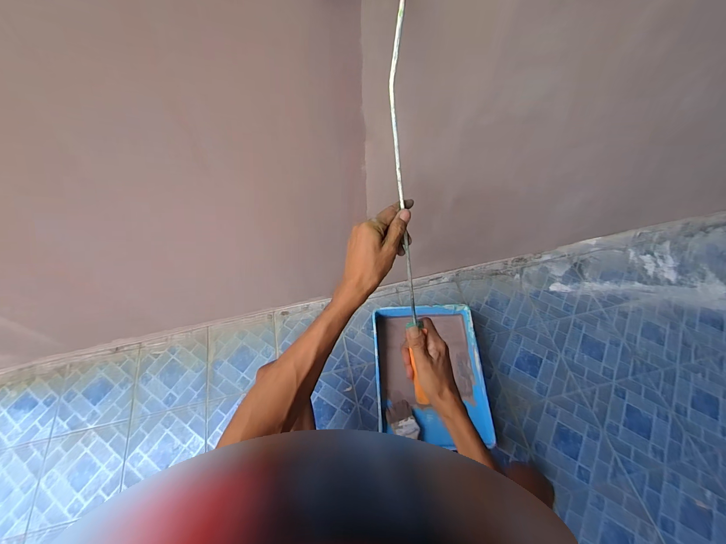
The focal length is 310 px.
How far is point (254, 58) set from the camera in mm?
405

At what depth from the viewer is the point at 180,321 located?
0.864 meters

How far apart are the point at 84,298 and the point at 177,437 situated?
42.0 cm

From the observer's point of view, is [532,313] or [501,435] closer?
[501,435]

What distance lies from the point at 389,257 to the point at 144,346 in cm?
91.8

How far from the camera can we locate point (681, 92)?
1.939ft

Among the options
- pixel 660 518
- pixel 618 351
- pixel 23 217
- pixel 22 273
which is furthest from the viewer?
pixel 618 351

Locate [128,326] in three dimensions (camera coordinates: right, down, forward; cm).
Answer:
(-63.2, 14.7, 83.9)

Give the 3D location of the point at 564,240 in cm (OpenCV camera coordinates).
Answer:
(70.9, -11.0, 109.3)

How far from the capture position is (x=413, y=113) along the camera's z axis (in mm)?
521

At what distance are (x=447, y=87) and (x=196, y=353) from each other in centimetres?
94.1

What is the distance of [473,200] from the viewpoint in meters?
0.731

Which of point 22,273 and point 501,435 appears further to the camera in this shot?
point 501,435

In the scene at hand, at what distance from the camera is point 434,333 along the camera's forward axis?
1.557ft

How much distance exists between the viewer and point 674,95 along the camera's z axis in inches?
23.38

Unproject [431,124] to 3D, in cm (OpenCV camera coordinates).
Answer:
(11.9, -25.7, 54.3)

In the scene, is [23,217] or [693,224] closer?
[23,217]

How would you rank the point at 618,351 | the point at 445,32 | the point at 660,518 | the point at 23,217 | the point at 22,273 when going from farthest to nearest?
the point at 618,351, the point at 660,518, the point at 22,273, the point at 23,217, the point at 445,32

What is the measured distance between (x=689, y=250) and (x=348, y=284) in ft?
4.500

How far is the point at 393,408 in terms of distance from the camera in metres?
0.810

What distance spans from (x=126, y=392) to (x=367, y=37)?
3.481 ft

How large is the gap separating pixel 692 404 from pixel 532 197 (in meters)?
0.736

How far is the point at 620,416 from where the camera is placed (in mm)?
842
